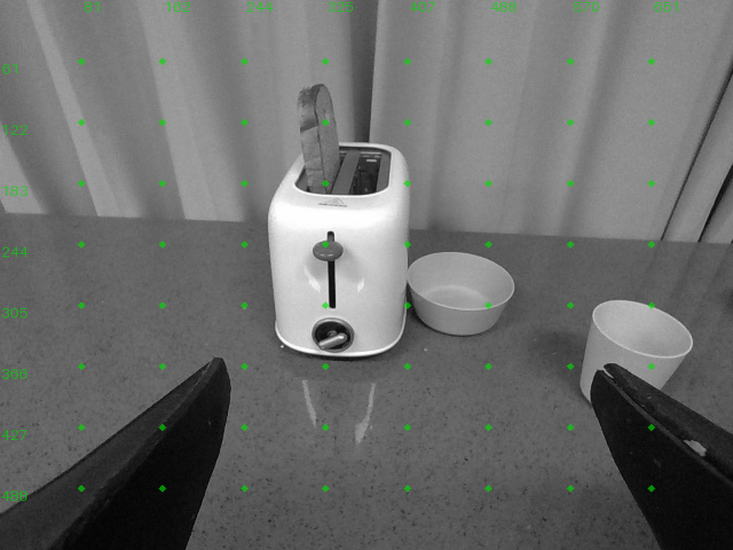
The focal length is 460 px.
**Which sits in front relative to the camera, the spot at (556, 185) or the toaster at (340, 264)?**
the toaster at (340, 264)

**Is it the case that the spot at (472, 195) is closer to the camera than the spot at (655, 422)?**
no

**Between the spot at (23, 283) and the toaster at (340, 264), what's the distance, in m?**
approx. 0.466 metres

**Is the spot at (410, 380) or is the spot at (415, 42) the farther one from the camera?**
the spot at (415, 42)

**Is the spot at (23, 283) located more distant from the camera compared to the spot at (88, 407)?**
yes

